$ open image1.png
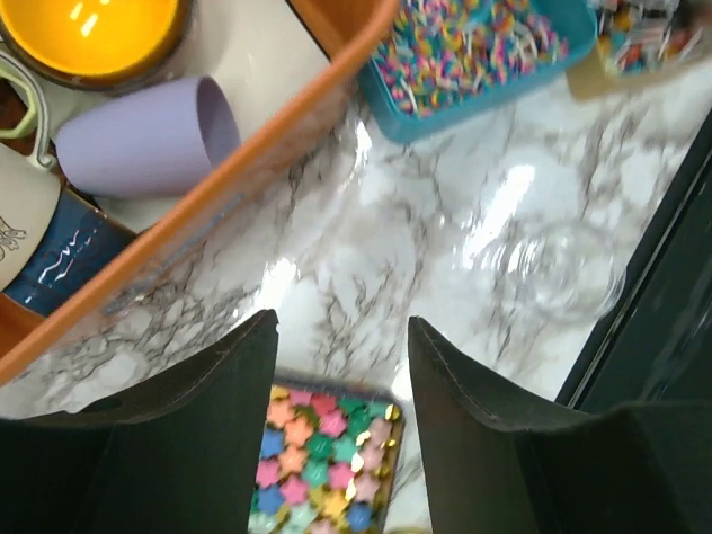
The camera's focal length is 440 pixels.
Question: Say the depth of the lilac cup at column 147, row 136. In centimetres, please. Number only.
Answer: 27.6

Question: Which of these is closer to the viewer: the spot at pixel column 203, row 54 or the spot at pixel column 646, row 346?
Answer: spot at pixel column 203, row 54

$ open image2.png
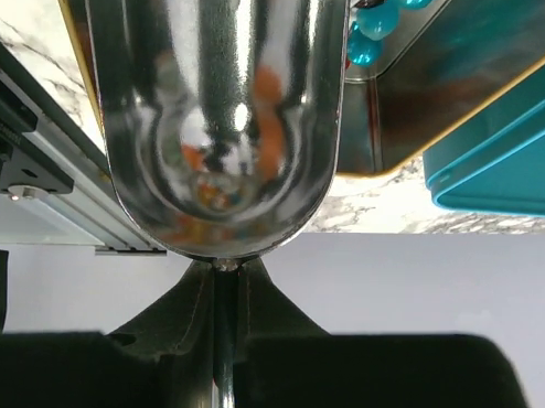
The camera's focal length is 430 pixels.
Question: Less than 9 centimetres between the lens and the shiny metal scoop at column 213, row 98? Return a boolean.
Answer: False

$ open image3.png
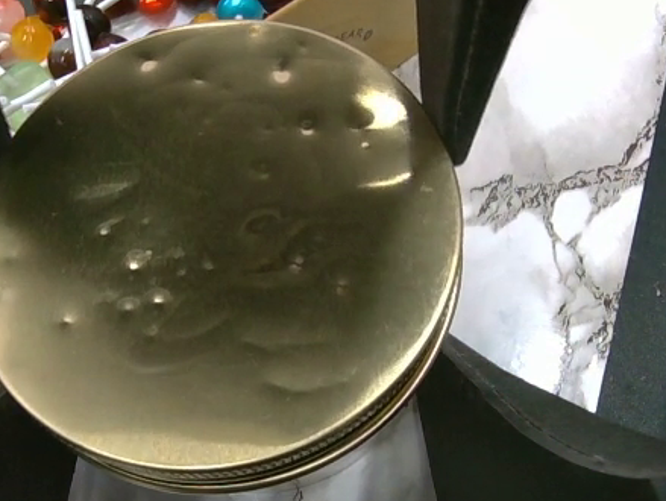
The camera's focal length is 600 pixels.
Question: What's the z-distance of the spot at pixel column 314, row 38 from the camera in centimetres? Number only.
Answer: 10.9

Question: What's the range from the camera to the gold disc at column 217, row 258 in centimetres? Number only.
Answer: 9.2

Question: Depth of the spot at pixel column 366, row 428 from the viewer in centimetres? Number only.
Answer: 8.8

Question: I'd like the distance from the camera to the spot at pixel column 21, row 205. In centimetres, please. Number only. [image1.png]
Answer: 27.4

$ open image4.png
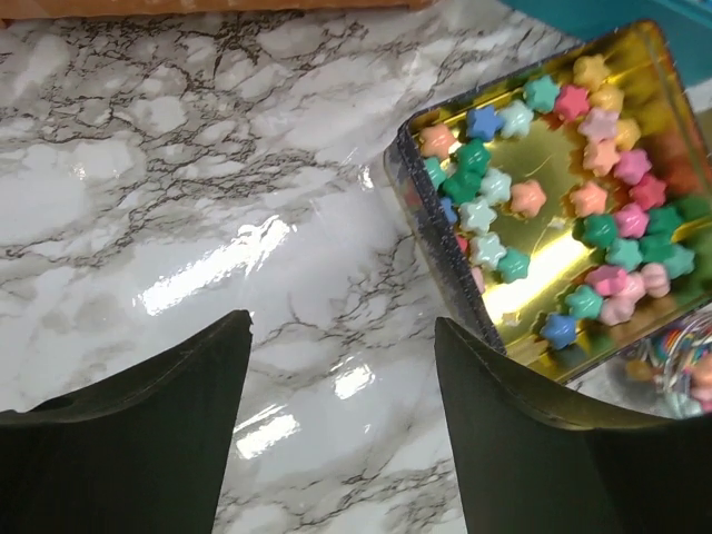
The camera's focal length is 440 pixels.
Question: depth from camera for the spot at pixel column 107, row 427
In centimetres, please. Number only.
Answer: 6.9

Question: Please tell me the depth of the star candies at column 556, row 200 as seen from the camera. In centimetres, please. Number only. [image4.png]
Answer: 29.3

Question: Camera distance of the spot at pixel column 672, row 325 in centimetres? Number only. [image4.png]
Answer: 27.2

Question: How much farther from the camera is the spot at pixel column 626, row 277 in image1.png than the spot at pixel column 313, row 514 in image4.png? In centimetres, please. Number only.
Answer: 13.3

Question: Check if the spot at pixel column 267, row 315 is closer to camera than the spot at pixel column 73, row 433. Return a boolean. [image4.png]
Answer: False

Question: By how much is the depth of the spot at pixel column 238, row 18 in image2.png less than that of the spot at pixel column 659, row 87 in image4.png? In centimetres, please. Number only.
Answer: 16.4

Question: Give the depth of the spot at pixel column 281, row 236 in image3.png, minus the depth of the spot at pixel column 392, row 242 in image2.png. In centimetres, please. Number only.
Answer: -43.9

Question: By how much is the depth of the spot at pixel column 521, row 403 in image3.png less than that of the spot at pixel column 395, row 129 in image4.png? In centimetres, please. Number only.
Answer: 18.6

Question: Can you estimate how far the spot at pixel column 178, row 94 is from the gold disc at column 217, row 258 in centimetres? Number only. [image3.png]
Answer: 3.3

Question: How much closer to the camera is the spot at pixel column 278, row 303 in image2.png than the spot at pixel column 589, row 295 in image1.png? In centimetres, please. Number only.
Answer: 31.1

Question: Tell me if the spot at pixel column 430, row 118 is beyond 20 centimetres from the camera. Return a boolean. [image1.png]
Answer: True

